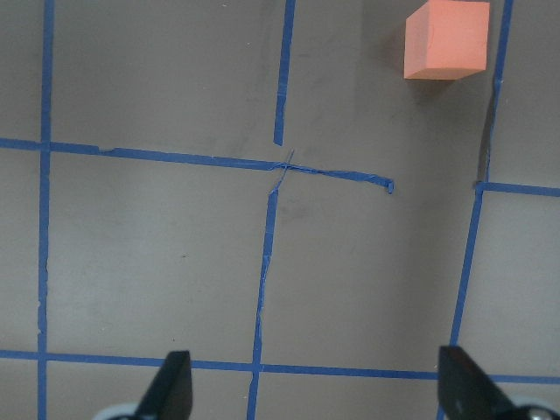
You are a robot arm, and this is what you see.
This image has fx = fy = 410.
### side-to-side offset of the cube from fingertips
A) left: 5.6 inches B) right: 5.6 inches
B

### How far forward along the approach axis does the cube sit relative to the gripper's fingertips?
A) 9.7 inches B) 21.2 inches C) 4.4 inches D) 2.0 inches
A

